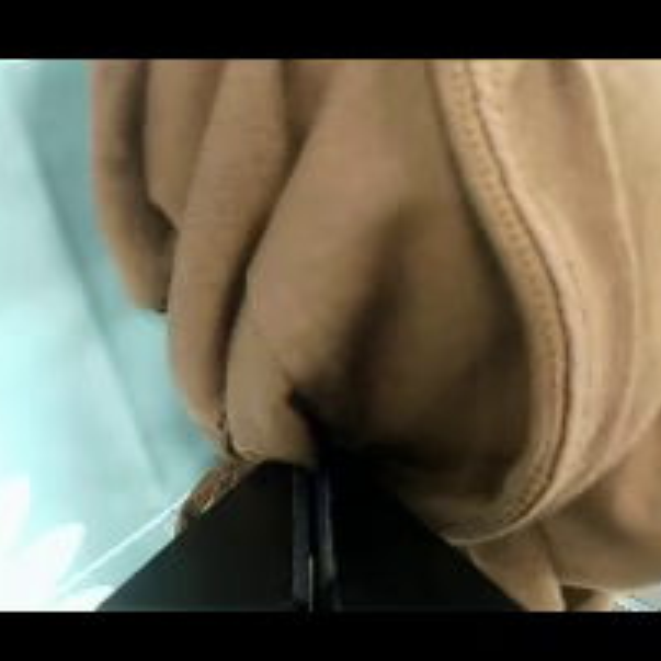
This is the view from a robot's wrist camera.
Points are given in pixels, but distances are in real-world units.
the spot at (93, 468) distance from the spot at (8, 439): 2 cm.
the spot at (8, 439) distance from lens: 17 cm.
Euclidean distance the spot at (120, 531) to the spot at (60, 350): 5 cm.
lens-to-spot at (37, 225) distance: 16 cm.
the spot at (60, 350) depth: 17 cm.
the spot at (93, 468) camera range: 19 cm.
